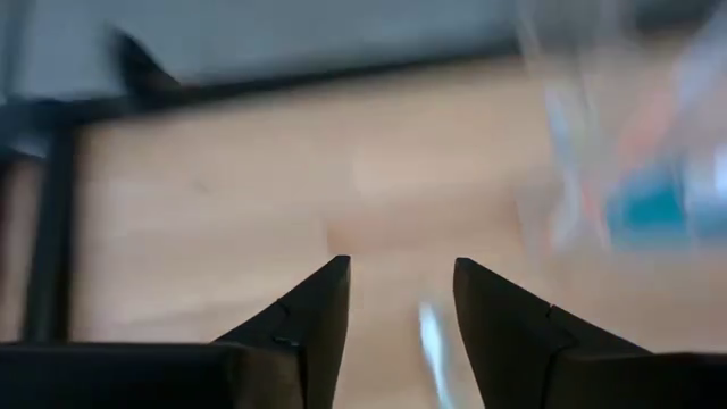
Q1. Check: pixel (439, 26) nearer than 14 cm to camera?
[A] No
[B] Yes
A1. [A] No

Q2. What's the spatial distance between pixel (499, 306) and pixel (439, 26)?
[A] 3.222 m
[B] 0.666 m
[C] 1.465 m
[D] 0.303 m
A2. [D] 0.303 m

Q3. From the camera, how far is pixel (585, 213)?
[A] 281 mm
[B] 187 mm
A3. [A] 281 mm

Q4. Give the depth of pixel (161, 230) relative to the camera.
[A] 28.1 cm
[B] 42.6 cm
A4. [A] 28.1 cm

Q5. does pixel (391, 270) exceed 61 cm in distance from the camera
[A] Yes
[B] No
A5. [B] No

